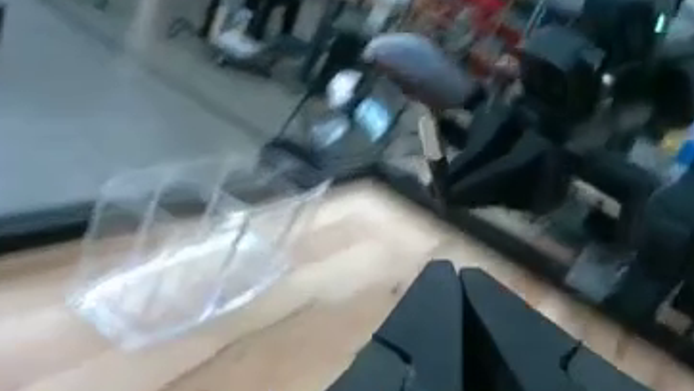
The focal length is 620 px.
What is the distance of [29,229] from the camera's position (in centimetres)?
35.0

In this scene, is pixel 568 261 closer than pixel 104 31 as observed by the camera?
Yes

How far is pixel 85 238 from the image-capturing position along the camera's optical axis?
0.365 meters

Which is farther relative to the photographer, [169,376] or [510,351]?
[169,376]

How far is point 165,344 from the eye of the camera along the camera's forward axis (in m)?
0.316

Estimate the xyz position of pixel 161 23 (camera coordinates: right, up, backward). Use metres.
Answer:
(-0.954, 0.895, -3.316)

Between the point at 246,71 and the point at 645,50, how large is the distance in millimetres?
2942

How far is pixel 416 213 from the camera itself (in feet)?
1.763

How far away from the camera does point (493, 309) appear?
0.085 metres

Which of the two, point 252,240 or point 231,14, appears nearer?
point 252,240

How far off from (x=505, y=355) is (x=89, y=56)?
2.852m

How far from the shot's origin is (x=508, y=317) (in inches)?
3.23

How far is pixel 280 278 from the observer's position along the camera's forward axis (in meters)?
0.393

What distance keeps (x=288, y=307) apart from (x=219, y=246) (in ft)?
0.211

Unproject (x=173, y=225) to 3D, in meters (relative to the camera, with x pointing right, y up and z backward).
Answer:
(-0.108, -0.018, -0.403)

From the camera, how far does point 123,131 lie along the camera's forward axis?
2227 millimetres

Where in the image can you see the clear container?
(204, 248)
